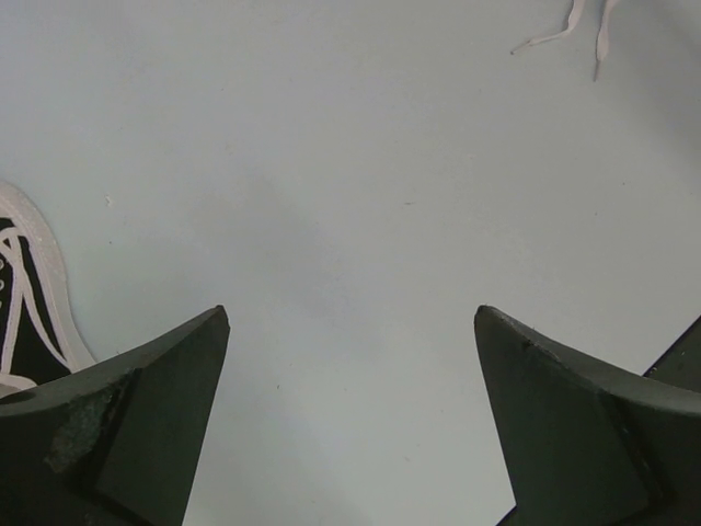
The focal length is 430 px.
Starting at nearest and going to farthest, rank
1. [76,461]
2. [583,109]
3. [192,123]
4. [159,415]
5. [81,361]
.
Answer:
[76,461], [159,415], [81,361], [192,123], [583,109]

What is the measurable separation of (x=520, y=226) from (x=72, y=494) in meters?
0.369

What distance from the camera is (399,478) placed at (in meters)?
0.360

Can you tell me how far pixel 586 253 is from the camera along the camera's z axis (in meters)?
0.379

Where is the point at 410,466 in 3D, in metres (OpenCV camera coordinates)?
(0.047, 0.169, 0.361)

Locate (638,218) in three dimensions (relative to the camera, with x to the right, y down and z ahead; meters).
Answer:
(0.257, -0.043, 0.384)

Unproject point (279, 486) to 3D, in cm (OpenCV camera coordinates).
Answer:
(-6.2, 18.2, 35.3)

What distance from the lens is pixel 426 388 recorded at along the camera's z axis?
0.364 m

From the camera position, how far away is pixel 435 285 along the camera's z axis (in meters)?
0.368

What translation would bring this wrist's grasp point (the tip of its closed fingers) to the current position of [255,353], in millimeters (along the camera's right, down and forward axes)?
(-80, 55, 207)

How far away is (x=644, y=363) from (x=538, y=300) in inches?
4.46

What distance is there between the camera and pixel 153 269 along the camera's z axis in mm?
353

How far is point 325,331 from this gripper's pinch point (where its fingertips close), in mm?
215

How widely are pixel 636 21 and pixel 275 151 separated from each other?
1.158 ft

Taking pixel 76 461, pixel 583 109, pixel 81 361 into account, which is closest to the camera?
pixel 76 461

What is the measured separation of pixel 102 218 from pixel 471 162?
31.6 cm

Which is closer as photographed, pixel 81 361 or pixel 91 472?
pixel 91 472

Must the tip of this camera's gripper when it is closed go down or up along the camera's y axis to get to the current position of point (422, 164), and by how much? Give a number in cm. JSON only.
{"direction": "up", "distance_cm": 10.6}

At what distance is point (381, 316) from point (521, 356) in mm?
256

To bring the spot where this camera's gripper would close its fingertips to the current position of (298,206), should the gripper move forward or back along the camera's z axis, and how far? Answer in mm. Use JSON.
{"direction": "forward", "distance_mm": 213}

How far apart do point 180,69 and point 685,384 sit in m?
0.520

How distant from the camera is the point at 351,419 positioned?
0.359 metres

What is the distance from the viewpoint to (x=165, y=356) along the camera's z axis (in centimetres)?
10.1

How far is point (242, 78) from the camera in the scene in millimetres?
363

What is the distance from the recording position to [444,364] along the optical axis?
366 mm
